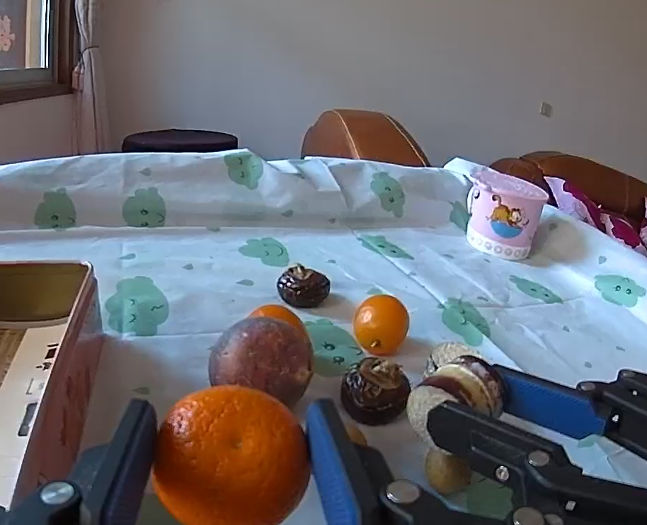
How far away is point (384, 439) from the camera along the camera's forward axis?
199 mm

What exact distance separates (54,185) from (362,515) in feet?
1.406

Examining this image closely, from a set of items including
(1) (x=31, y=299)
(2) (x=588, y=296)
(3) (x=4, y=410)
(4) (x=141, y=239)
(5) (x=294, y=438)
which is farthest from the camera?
(2) (x=588, y=296)

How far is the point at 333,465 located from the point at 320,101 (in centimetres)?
258.4

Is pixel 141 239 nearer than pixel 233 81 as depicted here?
Yes

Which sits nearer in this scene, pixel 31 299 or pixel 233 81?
pixel 31 299

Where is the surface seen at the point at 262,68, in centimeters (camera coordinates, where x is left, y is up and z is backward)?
(31.2, 114.4, -235.5)

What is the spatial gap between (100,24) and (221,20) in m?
0.697

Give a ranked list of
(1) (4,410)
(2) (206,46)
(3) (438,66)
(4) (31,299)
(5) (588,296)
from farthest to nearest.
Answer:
(3) (438,66)
(2) (206,46)
(5) (588,296)
(4) (31,299)
(1) (4,410)

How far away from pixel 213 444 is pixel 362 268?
11.53 inches

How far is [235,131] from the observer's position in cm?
247.3

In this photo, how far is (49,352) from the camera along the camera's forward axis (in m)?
0.202

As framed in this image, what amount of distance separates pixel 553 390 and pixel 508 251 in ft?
1.208

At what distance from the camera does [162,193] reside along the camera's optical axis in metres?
0.415

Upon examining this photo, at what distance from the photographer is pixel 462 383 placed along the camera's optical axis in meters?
0.153

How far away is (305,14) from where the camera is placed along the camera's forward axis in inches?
88.73

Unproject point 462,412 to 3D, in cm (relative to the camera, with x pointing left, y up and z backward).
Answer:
(-5.0, -4.9, -13.7)

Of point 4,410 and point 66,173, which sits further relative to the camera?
point 66,173

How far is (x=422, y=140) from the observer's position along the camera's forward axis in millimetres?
2621

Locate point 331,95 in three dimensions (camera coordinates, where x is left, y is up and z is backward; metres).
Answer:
(-0.082, 0.997, -2.462)

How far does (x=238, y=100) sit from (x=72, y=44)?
3.346 feet

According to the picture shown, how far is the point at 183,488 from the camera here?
94 millimetres

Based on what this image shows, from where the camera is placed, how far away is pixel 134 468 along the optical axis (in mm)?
82
